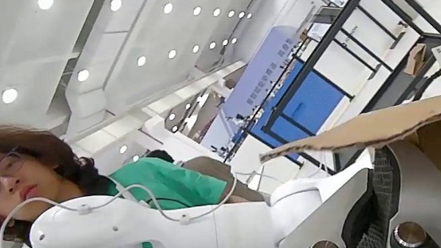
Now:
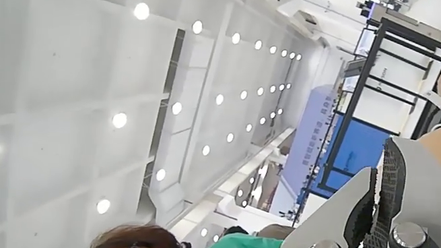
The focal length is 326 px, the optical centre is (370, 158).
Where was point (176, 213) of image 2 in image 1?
[93, 122]
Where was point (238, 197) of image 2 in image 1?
[169, 120]
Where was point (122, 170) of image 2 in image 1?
[38, 60]
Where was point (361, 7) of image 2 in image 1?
out of view
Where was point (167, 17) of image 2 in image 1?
out of view
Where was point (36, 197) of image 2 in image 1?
out of view
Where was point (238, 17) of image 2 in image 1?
out of view
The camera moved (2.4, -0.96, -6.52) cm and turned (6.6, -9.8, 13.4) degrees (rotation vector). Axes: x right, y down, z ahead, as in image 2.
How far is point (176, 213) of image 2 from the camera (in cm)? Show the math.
Match in image 1: (93, 122)
Lens distortion: too large to triangulate
Estimated depth: about 510.1 cm
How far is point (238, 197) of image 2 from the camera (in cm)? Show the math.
Match in image 1: (169, 120)
Lens distortion: small
Without the rotation = (169, 120) rotated by (-6.6, 9.8, -13.4) degrees = (240, 197)
Parallax in x = 240 - 238 = 2 px, too small to triangulate
Estimated depth: about 557.6 cm
